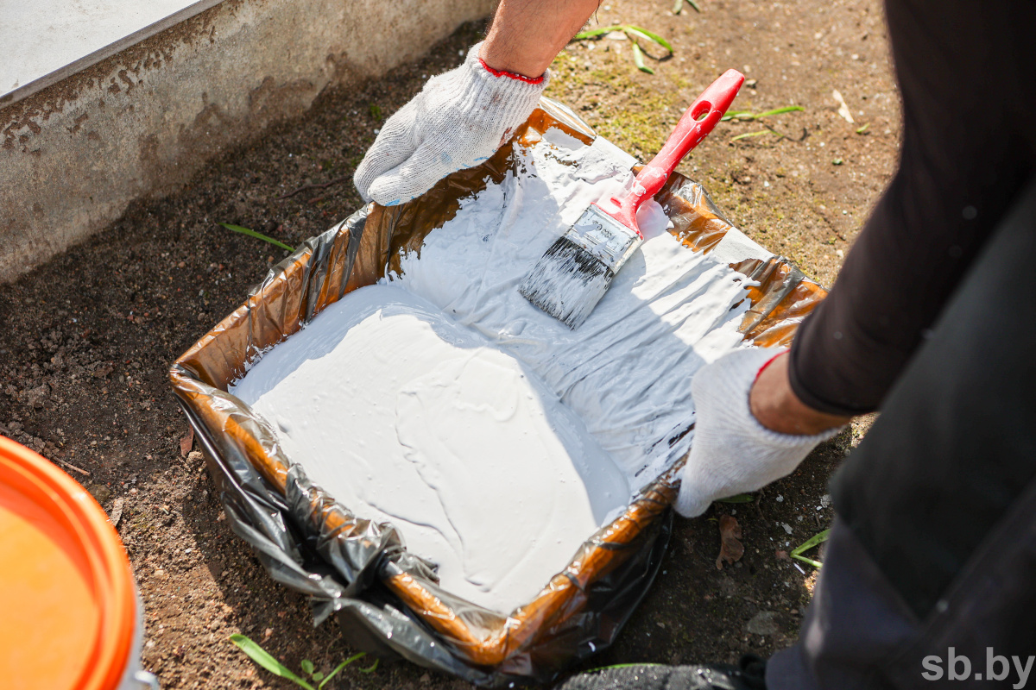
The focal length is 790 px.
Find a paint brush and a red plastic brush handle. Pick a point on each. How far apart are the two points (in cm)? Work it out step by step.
Paint brush: pixel (617, 221), depth ≈ 55.4 cm
Red plastic brush handle: pixel (678, 146), depth ≈ 57.6 cm
Gap across the image ≈ 7.5 cm
Depth gap = 57.6 - 55.4 = 2.2 cm
Straight-line distance = sqrt(gap across the image^2 + depth gap^2) = sqrt(7.5^2 + 2.2^2) = 7.8 cm
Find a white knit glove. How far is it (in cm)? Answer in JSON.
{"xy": [446, 130], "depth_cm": 54.9}
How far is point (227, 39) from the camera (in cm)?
59.3
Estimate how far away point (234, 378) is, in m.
0.541
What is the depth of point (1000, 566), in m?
0.306
